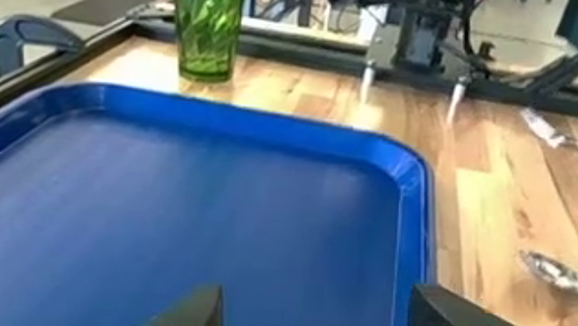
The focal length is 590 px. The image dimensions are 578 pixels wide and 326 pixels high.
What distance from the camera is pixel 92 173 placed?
45.6cm

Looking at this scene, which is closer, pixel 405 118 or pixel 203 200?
pixel 203 200

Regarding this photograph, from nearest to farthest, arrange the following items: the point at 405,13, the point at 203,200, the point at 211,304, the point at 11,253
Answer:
1. the point at 211,304
2. the point at 11,253
3. the point at 203,200
4. the point at 405,13

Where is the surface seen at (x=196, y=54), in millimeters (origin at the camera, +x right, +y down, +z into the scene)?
(-103, -120, 665)

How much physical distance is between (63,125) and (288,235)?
0.244 meters

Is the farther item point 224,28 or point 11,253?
point 224,28

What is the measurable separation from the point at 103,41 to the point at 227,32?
0.547ft

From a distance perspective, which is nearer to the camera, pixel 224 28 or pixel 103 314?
pixel 103 314

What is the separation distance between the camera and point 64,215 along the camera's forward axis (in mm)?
402

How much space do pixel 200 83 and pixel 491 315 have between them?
60.0 centimetres

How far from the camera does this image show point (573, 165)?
0.590 meters

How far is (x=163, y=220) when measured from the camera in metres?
0.411

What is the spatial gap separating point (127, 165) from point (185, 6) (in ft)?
0.798

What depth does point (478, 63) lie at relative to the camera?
2.435ft

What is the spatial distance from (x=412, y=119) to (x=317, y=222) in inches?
10.03

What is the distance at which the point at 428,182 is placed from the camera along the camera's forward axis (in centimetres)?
46.7

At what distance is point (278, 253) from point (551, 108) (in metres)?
0.476

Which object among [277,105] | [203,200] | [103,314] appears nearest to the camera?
[103,314]

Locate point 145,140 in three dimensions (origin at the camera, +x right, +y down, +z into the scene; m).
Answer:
(-0.127, -0.020, 0.521)

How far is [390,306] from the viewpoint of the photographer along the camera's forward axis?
35.9 cm

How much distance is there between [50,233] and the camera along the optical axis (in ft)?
1.246

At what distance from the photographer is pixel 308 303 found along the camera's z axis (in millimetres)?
351

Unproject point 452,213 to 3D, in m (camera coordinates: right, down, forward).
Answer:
(0.130, 0.041, 0.474)
